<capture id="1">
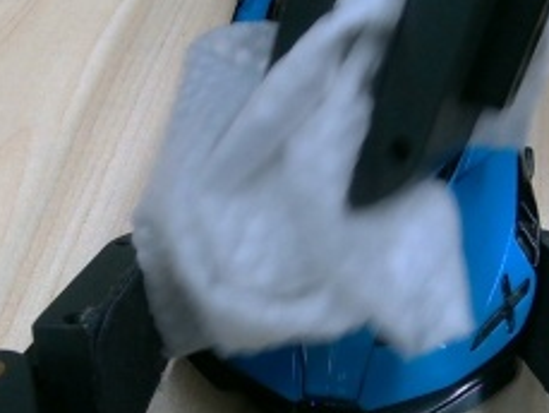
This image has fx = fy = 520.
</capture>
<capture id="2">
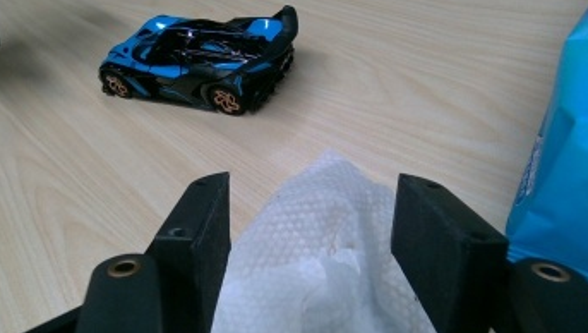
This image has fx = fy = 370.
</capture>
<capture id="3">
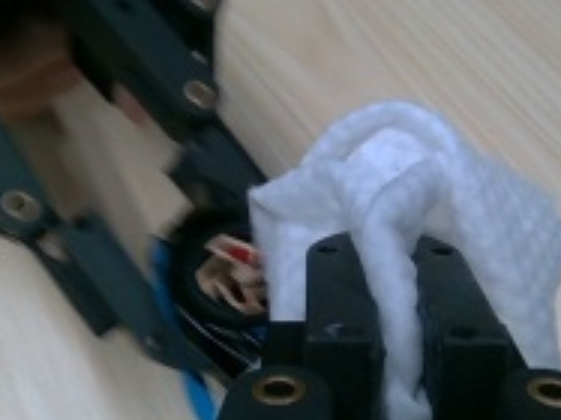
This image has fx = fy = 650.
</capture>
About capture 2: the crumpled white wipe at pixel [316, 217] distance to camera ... 15 cm
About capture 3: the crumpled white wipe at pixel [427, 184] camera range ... 10 cm
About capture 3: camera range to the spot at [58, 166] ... 22 cm
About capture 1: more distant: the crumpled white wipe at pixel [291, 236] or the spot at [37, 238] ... The spot at [37, 238]
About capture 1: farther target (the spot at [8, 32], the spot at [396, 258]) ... The spot at [8, 32]
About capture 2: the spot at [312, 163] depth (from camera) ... 19 cm
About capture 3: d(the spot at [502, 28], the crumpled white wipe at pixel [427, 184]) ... 18 cm
